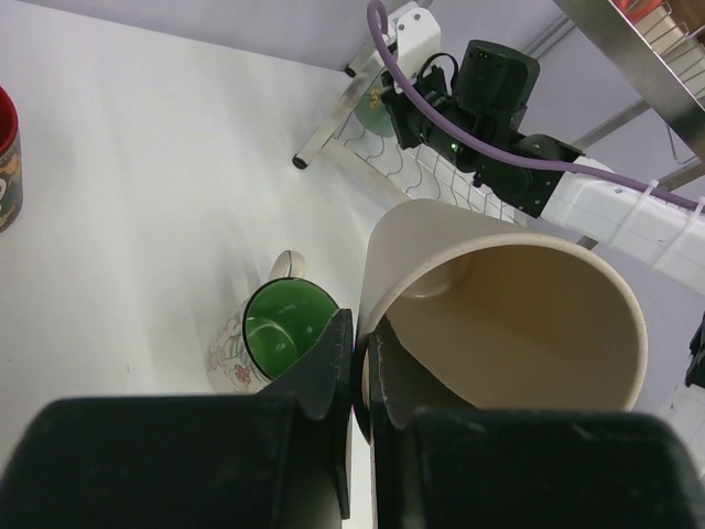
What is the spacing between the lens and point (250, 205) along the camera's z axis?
53.0 cm

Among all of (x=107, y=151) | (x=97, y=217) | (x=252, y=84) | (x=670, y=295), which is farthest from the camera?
(x=670, y=295)

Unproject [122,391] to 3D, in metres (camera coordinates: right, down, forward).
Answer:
(-0.208, 0.112, 0.376)

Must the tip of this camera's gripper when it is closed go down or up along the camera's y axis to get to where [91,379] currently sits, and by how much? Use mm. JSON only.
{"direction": "down", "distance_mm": 79}

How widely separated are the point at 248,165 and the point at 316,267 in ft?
0.517

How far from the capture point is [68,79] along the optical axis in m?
0.465

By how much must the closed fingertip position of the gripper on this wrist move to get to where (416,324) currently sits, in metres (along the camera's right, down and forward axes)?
(0.028, 0.010, 0.062)

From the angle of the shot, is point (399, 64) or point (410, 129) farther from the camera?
point (410, 129)

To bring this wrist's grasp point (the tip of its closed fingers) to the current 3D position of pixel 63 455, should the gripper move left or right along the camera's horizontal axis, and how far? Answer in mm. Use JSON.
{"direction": "left", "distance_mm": 23}

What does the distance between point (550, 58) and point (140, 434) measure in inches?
39.82

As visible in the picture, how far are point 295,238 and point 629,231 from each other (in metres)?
0.363

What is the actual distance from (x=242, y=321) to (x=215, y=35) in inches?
18.11

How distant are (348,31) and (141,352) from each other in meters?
0.563

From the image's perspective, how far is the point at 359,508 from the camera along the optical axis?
1.477 feet

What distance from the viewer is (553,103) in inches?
33.87

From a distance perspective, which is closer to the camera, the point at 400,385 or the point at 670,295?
the point at 400,385

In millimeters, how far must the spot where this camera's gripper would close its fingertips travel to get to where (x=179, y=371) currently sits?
322

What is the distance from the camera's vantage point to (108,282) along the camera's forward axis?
1.330 feet

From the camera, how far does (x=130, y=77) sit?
0.509 m

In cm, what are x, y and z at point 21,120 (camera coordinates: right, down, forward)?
(-33.3, -14.3, 42.0)

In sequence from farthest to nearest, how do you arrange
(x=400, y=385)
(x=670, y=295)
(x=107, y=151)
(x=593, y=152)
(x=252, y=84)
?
(x=593, y=152)
(x=670, y=295)
(x=252, y=84)
(x=107, y=151)
(x=400, y=385)

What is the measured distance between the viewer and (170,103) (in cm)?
52.5

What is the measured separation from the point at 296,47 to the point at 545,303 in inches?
25.32

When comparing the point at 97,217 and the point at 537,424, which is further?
the point at 97,217

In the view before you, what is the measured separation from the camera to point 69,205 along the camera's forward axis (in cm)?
41.3

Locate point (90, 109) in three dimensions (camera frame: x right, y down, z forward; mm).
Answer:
(-292, -170, 464)

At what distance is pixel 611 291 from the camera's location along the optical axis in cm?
12.4
